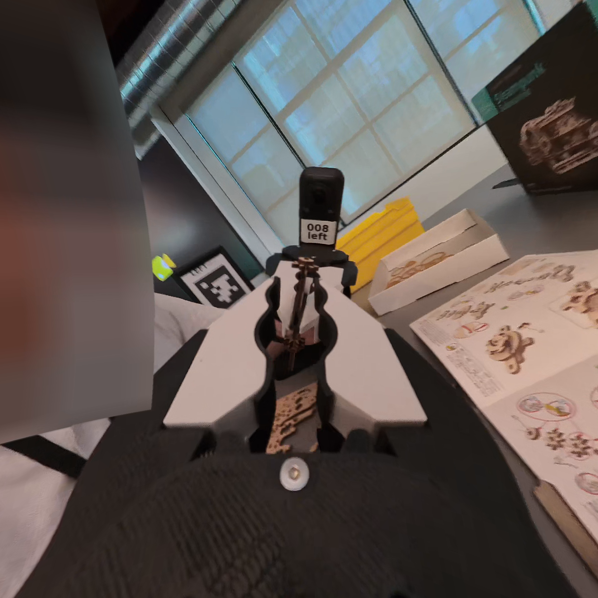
The camera depth at the shaft at (299, 301) is 162 mm.
Of the point at (118, 18) and the gear at (292, 343), the more remote from the camera is the point at (118, 18).
The picture puts the point at (477, 26) at a depth of 2231 mm.
